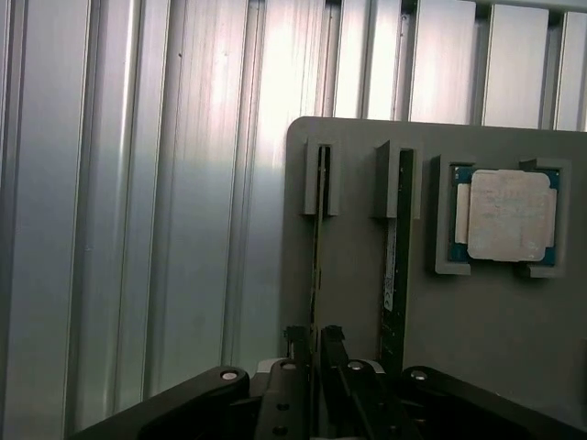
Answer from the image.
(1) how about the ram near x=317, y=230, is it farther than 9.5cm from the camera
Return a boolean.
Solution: True
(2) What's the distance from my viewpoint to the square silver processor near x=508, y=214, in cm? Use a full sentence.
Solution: Seen from the camera, the square silver processor near x=508, y=214 lies at a depth of 17.0cm.
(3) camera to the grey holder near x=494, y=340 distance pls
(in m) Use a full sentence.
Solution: Looking through the camera, the grey holder near x=494, y=340 is about 0.184m away.
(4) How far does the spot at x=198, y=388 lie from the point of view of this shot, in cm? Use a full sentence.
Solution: The range from the camera to the spot at x=198, y=388 is 9.3cm.
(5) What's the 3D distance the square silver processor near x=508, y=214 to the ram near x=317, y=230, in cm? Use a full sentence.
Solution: The distance from the square silver processor near x=508, y=214 to the ram near x=317, y=230 is 9.2cm.
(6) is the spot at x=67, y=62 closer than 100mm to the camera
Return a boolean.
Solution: False
